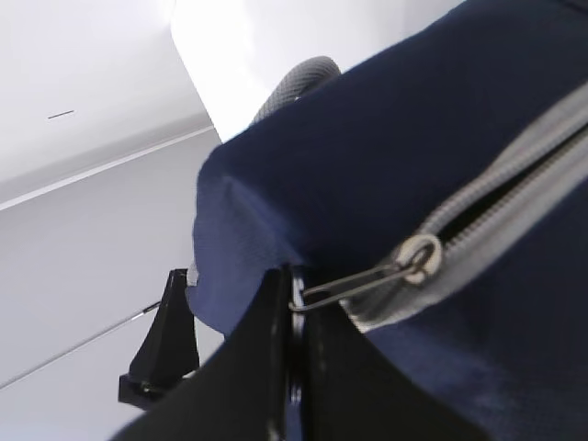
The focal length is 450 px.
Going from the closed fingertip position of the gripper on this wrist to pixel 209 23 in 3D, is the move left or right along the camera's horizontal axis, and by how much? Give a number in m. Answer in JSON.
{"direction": "left", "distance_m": 0.121}

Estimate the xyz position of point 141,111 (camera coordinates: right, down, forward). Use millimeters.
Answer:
(-359, -214, 1055)

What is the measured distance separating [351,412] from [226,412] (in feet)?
0.055

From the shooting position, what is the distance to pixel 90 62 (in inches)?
29.72

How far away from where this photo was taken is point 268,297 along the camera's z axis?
0.324 ft

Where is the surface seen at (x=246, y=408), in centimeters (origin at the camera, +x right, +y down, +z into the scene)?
(-0.7, 2.8, 6.2)

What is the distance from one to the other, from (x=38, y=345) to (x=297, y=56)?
94.5 centimetres

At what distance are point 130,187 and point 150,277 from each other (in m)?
0.244

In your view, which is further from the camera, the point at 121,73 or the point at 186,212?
the point at 186,212

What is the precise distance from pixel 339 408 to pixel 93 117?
1.018 m

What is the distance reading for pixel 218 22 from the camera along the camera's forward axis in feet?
2.009

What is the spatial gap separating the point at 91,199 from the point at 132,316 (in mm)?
317

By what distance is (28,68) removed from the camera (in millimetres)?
686

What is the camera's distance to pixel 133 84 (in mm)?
911

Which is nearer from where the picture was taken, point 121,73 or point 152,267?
point 121,73

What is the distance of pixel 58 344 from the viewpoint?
3.455ft

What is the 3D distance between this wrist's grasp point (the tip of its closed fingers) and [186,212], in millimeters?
1125

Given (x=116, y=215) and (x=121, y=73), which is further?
(x=116, y=215)

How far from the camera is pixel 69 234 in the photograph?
112.5cm

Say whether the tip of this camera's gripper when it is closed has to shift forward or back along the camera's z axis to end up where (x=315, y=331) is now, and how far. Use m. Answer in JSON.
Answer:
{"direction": "back", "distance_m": 0.035}

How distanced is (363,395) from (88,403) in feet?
3.834

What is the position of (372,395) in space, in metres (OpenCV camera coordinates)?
(0.011, 0.028, 0.066)

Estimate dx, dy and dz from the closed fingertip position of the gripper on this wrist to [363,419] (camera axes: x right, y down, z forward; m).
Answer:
(0.010, 0.003, -0.062)

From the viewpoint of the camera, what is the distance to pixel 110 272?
3.683 ft

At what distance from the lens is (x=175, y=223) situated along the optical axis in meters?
1.193
